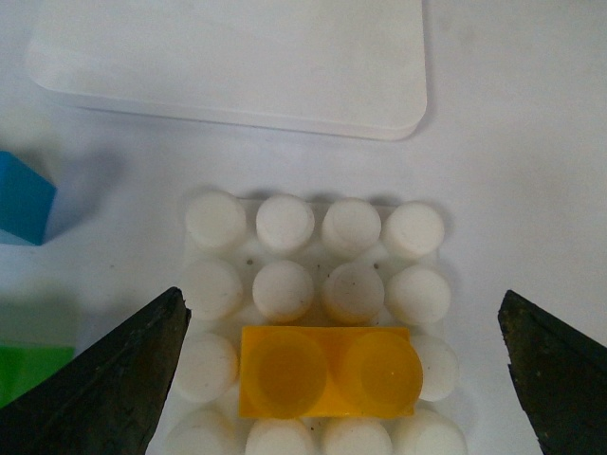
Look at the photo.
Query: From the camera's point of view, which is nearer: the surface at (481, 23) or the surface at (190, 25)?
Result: the surface at (190, 25)
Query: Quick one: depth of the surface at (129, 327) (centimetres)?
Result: around 8.0 cm
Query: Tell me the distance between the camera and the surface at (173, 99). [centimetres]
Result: around 19.6 cm
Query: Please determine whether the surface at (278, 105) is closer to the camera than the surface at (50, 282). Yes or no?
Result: no
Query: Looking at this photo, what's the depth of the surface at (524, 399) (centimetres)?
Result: around 9.0 cm
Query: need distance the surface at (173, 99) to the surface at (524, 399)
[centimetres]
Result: around 19.4 cm
